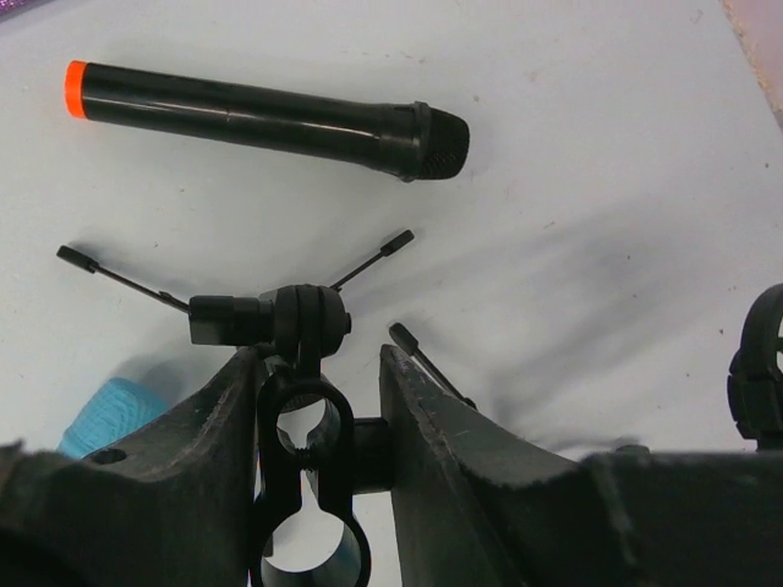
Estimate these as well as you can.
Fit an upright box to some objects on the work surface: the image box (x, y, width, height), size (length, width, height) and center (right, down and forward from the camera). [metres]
black microphone: [65, 61, 405, 120], [0.235, 0.040, 0.046], [-0.072, -0.100, 0.316] m

